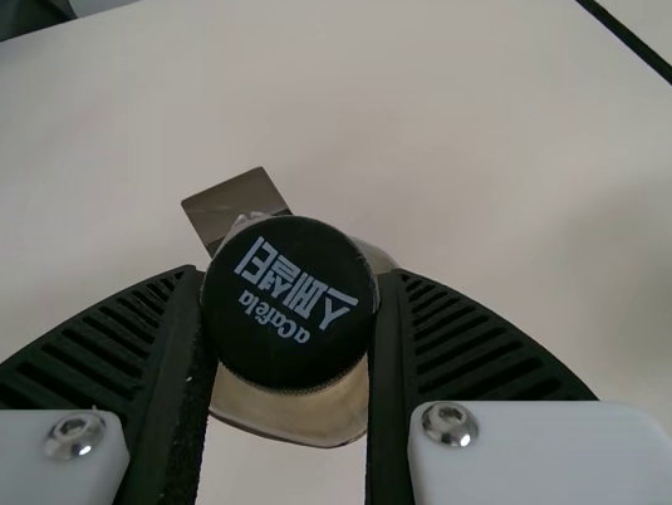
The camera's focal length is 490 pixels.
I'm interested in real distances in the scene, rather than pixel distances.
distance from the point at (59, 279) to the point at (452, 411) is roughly 11.5 inches
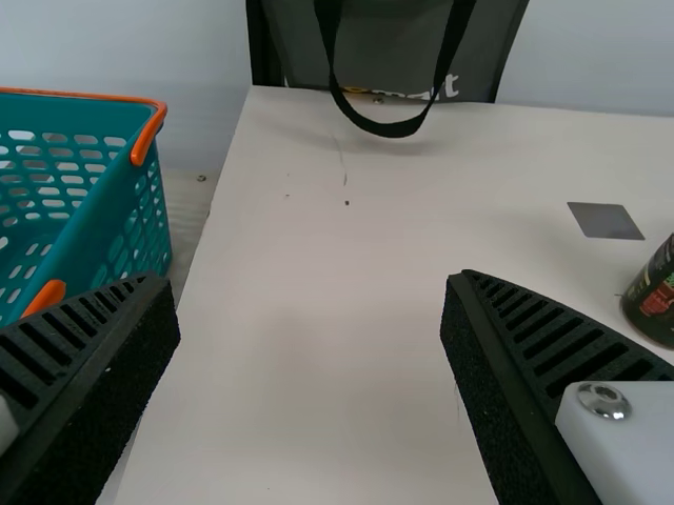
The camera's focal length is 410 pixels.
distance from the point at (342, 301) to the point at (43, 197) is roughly 16.4 inches
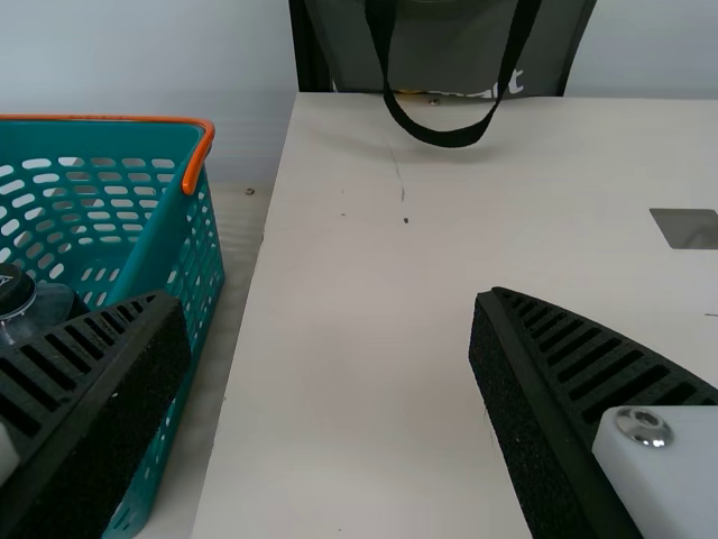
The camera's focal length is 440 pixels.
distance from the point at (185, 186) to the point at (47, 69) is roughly 23.8 inches
